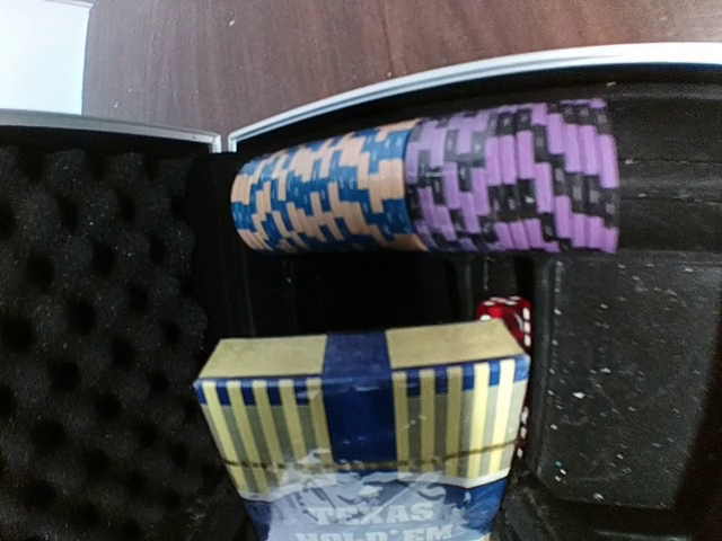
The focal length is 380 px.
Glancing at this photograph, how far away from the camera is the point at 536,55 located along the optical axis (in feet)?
0.258

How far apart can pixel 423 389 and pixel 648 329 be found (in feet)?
0.277

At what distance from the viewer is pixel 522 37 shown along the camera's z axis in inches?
4.16

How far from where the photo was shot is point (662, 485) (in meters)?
0.097

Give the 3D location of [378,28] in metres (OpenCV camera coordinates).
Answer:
(0.003, -0.104, 0.133)

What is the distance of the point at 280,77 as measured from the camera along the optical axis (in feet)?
0.540

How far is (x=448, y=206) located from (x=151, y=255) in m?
0.109

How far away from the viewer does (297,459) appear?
6.9 cm

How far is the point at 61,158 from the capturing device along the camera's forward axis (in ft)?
0.292

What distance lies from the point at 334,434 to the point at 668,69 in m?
0.113

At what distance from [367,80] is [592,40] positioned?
0.290ft

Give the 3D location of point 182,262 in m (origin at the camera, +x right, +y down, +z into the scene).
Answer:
(-0.076, -0.008, 0.140)

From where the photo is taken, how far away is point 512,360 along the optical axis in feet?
0.209

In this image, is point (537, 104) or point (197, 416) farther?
point (197, 416)

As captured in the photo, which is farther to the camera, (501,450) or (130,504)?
(130,504)

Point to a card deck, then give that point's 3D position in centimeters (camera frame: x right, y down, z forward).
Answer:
[361, 416], at (-0.2, 2.4, 6.6)

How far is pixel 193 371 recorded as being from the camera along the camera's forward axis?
5.70 inches
